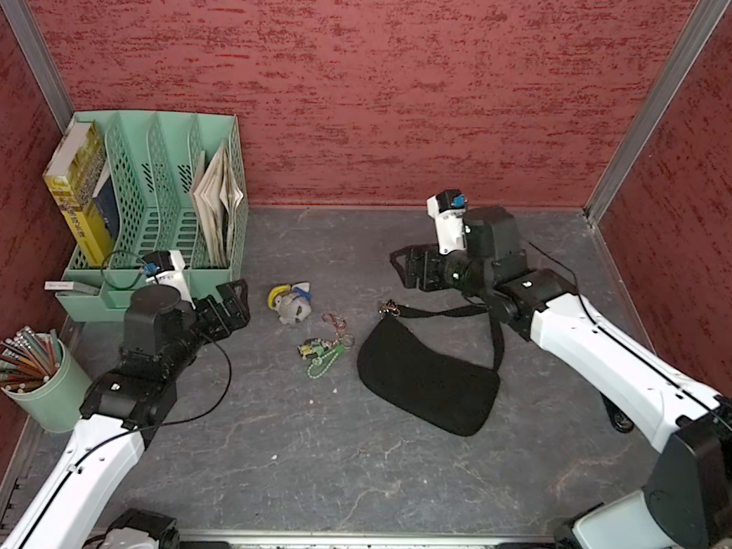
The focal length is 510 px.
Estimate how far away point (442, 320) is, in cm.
104.3
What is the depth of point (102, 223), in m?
1.043
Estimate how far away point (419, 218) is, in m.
1.224
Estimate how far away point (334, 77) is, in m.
0.999
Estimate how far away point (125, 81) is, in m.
1.007
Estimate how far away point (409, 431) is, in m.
0.891
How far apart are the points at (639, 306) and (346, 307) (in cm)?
64.0
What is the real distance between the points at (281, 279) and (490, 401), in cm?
48.6
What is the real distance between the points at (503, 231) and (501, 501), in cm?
47.5
